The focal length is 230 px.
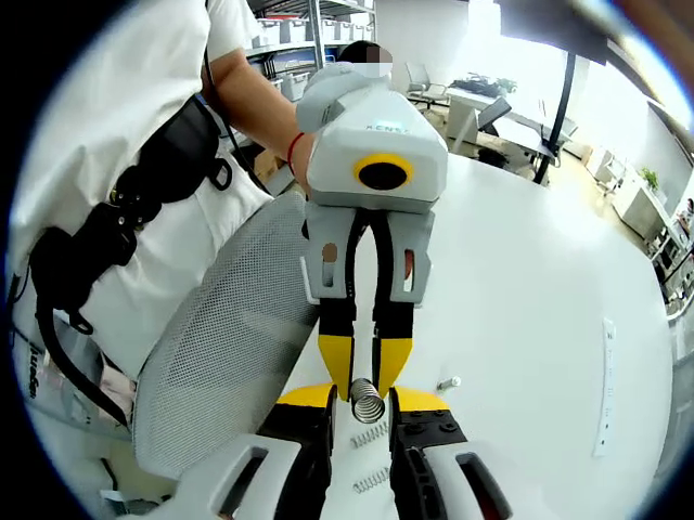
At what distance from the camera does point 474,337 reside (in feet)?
0.992

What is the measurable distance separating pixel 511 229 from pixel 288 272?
45.8cm

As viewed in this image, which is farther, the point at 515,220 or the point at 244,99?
the point at 515,220

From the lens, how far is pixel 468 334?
0.306m

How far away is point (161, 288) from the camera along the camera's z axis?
5.75 inches

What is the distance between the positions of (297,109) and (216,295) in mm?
235

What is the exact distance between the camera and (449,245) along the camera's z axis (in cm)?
39.8

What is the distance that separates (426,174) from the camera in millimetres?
96

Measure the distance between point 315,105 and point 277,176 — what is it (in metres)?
1.825

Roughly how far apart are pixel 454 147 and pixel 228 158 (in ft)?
6.527

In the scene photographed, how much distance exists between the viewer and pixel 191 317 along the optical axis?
8.62 inches

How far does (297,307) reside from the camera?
340mm

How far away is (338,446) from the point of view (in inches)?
9.24

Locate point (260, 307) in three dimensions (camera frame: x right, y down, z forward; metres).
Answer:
(-0.130, 0.040, 0.293)

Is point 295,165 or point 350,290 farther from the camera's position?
point 295,165

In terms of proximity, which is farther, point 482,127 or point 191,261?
point 482,127

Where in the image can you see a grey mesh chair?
[218, 347]

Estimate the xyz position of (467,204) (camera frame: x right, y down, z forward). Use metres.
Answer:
(0.252, -0.167, 0.460)
